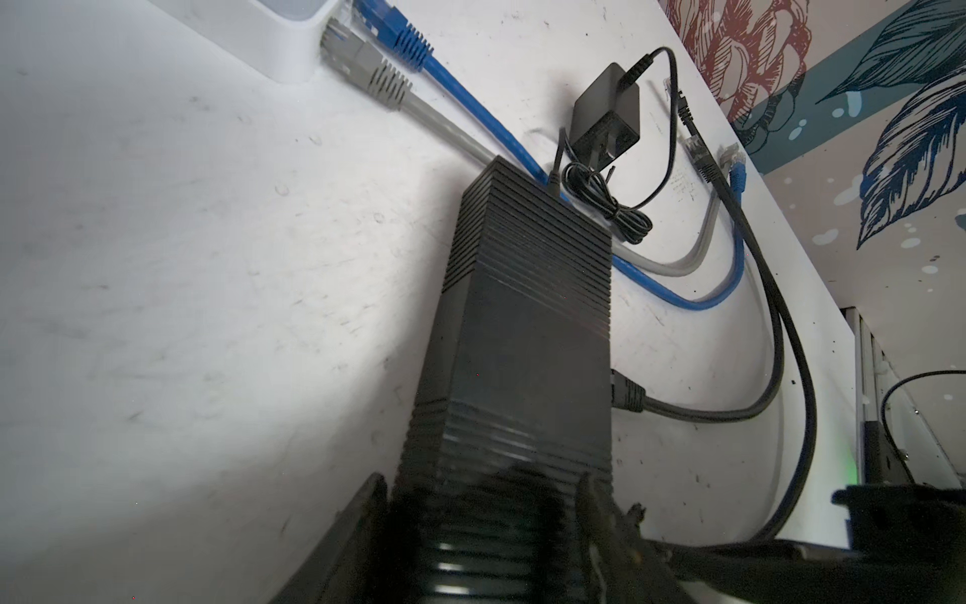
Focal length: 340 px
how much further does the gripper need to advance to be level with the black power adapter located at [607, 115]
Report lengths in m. 0.142 metres
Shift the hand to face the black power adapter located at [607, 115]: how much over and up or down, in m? 0.070 metres right, 0.087 metres up
